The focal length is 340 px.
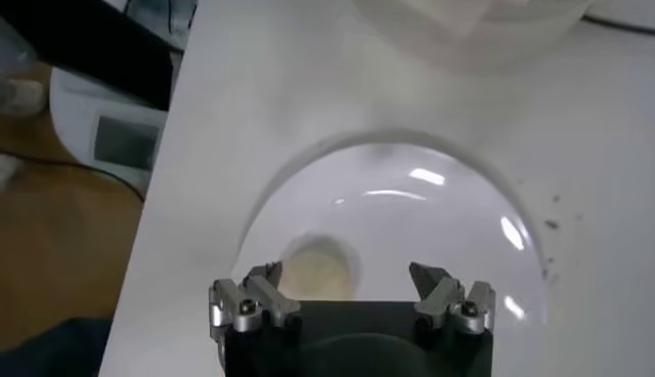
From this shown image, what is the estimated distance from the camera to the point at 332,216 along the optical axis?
0.363 m

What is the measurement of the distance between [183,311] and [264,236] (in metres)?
0.122

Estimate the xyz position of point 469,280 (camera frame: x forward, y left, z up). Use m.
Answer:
(0.360, -0.147, -0.093)

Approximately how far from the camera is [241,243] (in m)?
0.368

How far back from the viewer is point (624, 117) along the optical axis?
1.253 feet

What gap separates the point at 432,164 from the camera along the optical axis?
13.98 inches

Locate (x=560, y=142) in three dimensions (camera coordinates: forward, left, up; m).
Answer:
(0.379, -0.258, 0.056)

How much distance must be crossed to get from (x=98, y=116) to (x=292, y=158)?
0.793 m

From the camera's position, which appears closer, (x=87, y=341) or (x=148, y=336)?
(x=148, y=336)

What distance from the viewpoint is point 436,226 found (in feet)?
1.196

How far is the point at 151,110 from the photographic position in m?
0.888

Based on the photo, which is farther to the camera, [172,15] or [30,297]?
[30,297]

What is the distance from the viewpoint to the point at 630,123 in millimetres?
381

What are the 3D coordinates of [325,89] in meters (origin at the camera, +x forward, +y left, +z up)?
(0.385, 0.006, 0.116)

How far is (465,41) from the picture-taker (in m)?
0.389

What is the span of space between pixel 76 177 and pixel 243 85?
1148 millimetres

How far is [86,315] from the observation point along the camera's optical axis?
1.158 metres

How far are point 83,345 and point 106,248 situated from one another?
38.0 centimetres

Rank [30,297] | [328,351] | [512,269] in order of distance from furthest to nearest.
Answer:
[30,297] > [512,269] > [328,351]

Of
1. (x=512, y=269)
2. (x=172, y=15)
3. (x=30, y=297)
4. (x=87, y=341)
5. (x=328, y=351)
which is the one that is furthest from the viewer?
(x=30, y=297)

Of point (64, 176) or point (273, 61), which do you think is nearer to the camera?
point (273, 61)

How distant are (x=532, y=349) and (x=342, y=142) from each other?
297mm

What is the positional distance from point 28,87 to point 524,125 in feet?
4.867
